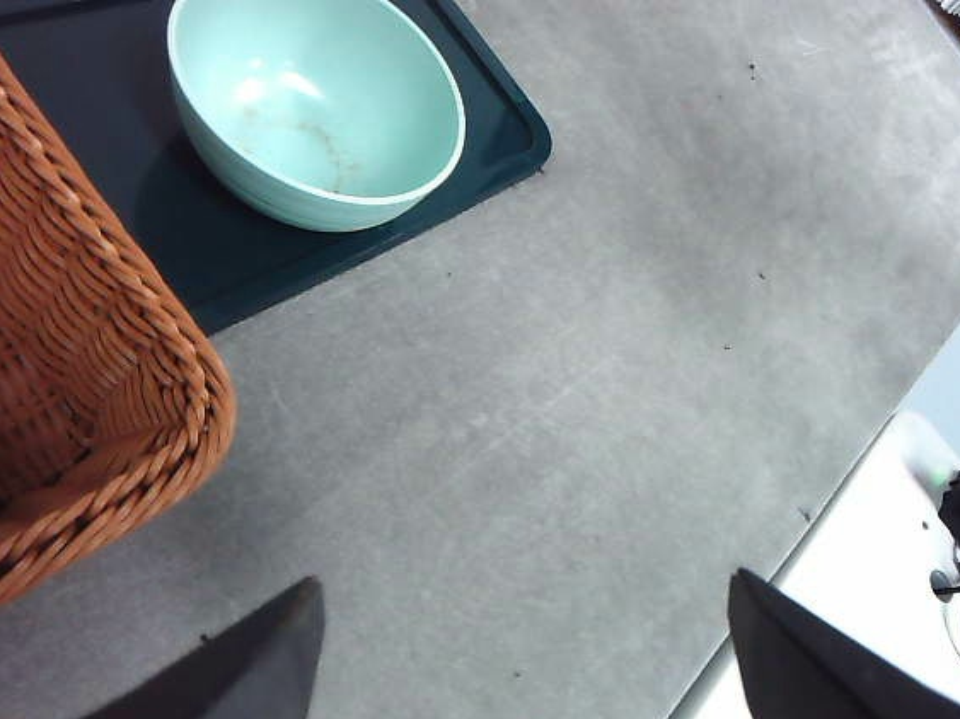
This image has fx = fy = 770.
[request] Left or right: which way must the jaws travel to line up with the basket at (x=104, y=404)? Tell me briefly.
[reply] Should be left.
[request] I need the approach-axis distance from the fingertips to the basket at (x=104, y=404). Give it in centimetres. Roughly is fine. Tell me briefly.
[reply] Around 14 centimeters forward.
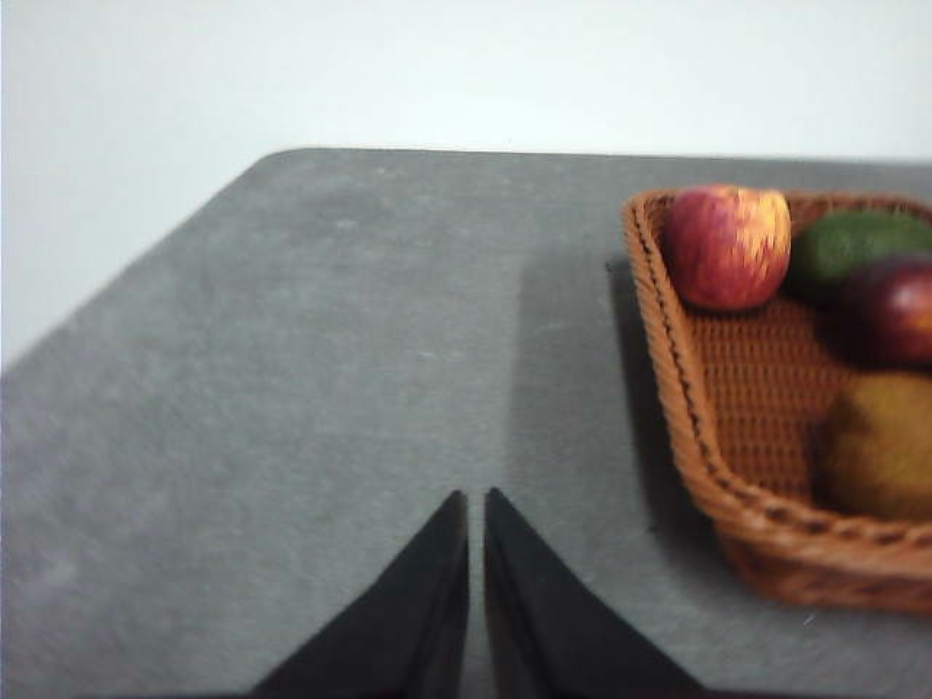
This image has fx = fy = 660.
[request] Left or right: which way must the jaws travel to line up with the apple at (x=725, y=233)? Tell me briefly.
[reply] Should be right.
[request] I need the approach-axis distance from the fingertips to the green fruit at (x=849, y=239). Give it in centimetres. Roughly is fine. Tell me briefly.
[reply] Around 27 centimeters forward.
